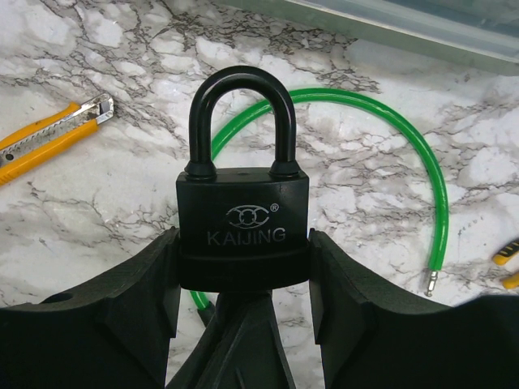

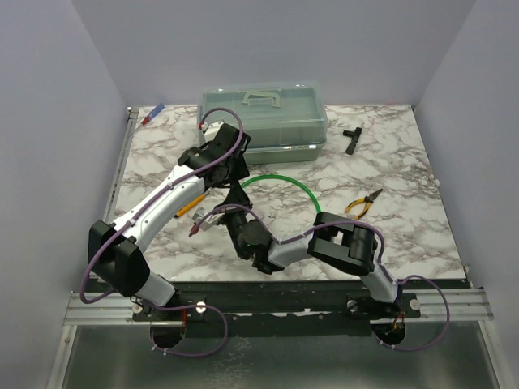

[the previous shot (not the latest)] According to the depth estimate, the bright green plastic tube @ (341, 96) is thirty centimetres from the camera.
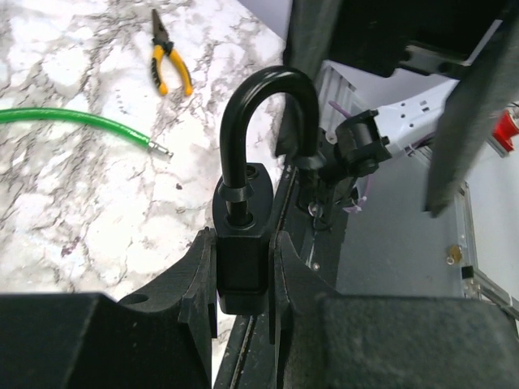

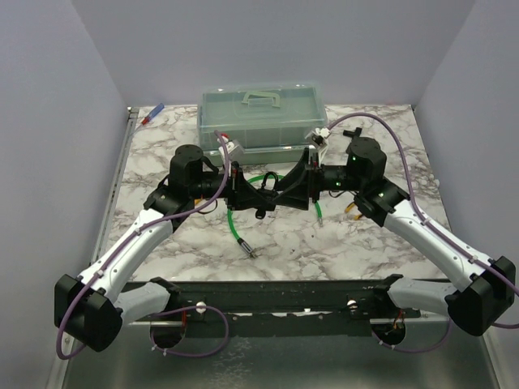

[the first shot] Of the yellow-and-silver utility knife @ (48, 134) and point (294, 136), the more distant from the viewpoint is the yellow-and-silver utility knife @ (48, 134).
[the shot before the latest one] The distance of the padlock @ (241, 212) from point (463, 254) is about eighty-six centimetres.
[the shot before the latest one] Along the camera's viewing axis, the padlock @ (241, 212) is twelve centimetres out.
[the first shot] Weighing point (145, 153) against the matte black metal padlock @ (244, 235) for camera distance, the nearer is the matte black metal padlock @ (244, 235).
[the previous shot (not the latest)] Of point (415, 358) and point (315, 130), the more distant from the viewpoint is point (315, 130).
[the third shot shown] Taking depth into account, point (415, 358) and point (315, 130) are ten centimetres apart.
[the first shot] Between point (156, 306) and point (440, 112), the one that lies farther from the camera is point (440, 112).
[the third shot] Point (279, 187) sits fifty-three centimetres from the camera.
